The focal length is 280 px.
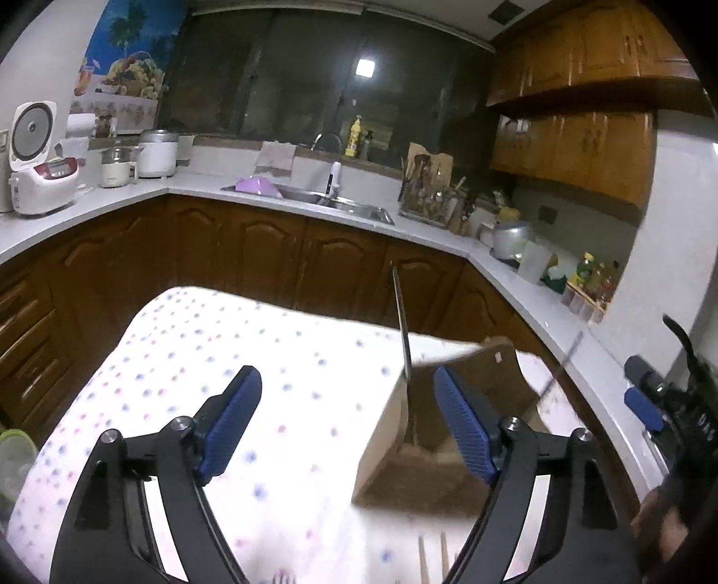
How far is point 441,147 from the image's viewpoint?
153.3 cm

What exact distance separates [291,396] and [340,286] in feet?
3.04

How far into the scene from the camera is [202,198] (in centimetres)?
105.8

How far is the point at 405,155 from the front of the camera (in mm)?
1577

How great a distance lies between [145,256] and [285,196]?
0.79 m

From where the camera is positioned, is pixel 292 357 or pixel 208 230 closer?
pixel 292 357

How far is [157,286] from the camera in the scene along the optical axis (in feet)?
3.88

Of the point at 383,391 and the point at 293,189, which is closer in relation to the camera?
the point at 383,391

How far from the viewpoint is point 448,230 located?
1514 millimetres

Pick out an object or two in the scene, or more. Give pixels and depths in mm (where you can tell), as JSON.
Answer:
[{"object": "thin metal utensil handle", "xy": [401, 324]}, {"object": "brown paper bag", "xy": [431, 431], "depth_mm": 223}, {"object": "sink", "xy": [332, 205]}, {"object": "white counter", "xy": [539, 297], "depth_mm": 823}, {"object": "dotted cloth", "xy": [269, 369], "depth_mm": 354}, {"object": "rice cooker", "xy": [41, 171]}]

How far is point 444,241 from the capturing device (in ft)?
3.88

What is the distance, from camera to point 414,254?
3.792 ft

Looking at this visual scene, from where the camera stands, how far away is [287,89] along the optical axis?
1422mm

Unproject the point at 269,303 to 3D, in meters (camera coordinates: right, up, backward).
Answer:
(-0.362, -0.040, -1.285)

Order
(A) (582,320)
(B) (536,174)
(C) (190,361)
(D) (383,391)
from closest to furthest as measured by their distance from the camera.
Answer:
(C) (190,361), (D) (383,391), (A) (582,320), (B) (536,174)

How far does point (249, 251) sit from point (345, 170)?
29.72 inches

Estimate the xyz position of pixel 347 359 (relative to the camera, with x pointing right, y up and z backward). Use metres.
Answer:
(0.003, -0.095, -0.404)

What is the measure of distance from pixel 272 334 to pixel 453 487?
0.33 metres
